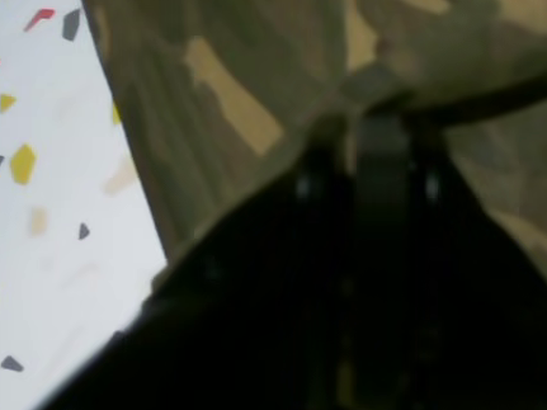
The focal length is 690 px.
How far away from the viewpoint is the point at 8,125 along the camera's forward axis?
218 mm

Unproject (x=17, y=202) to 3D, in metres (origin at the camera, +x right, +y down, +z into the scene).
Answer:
(-0.072, -0.001, 0.209)

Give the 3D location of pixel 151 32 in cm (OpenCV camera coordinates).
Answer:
(-3.2, -4.7, 19.5)

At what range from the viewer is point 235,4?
0.18 m

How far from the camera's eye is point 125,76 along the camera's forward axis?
0.20 meters

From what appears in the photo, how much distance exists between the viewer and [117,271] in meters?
0.18

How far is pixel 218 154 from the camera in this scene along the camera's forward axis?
17.3 centimetres

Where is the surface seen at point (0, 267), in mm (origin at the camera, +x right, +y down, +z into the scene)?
(-75, 18, 206)

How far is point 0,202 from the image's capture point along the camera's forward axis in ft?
0.70

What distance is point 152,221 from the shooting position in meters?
0.18

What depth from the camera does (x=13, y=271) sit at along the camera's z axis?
0.665 ft

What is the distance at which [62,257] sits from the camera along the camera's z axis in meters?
0.19
